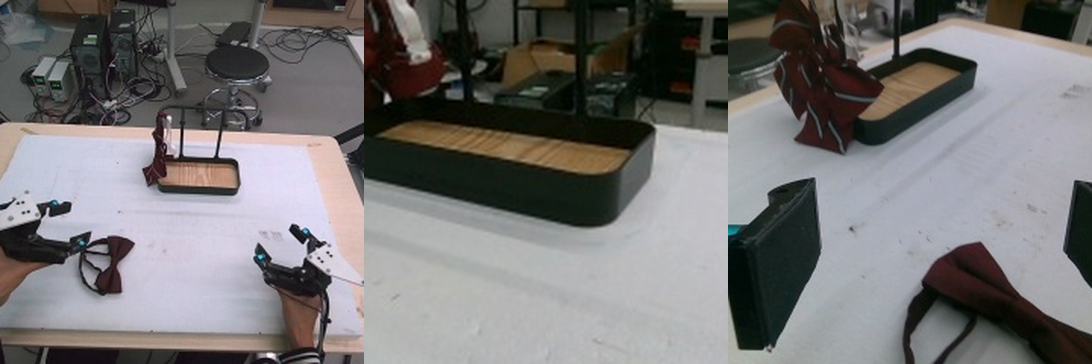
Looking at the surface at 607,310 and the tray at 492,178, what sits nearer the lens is the surface at 607,310.
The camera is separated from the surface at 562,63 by 102 inches.
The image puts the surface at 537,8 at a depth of 122 inches.
